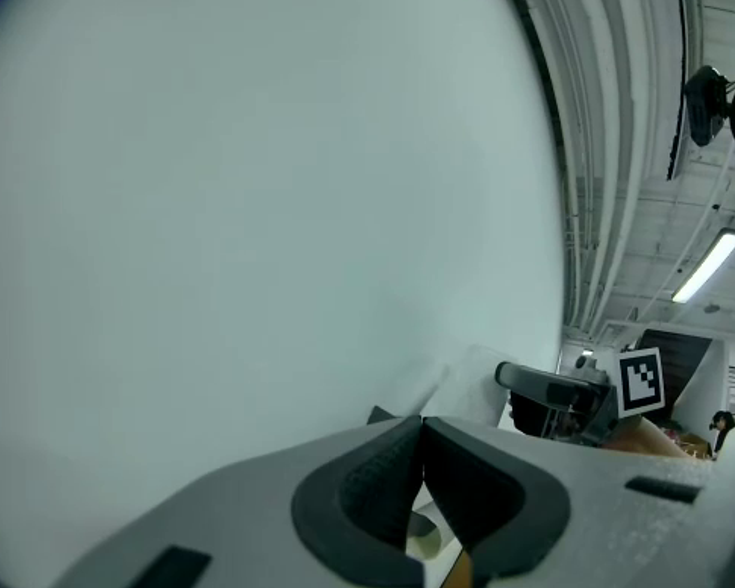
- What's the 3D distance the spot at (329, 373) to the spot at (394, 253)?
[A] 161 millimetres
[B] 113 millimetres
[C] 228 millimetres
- [B] 113 millimetres
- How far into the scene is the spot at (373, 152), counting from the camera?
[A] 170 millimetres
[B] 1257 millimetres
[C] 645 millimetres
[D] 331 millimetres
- [A] 170 millimetres
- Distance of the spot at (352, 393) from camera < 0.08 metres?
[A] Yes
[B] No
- [B] No
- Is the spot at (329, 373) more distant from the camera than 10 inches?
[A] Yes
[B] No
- [B] No
